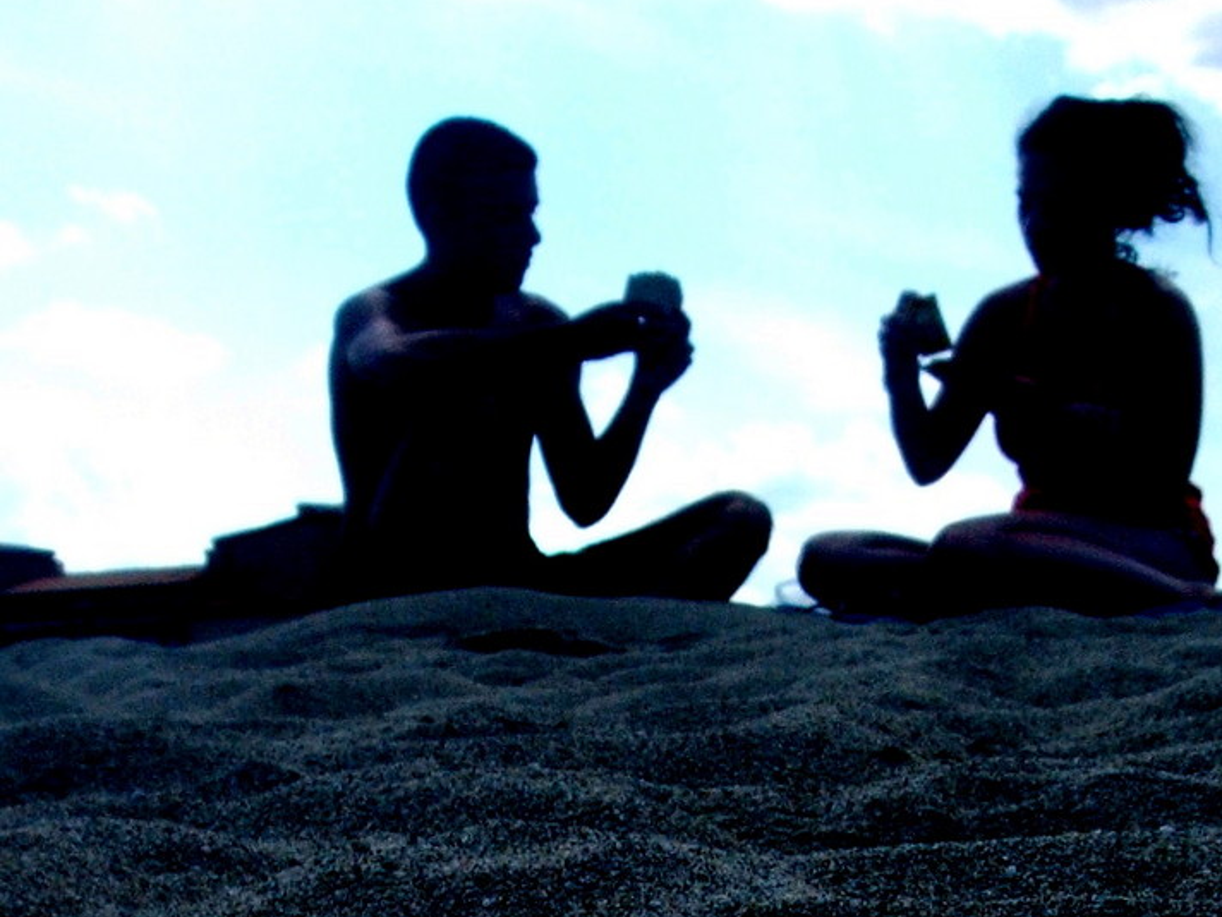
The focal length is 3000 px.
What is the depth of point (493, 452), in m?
5.116
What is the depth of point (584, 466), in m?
5.137
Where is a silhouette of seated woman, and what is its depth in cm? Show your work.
Pixel: (1056, 395)
Edges: (989, 607), (1154, 102)
Size in the image = sqrt((1154 - 989)^2 + (607 - 102)^2) = 531 px
Actual size: about 88.3 cm
Distance = focal length * actual size / size in the image = 3000 * 88.3 / 531 = 498.9 cm
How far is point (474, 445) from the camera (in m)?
5.095
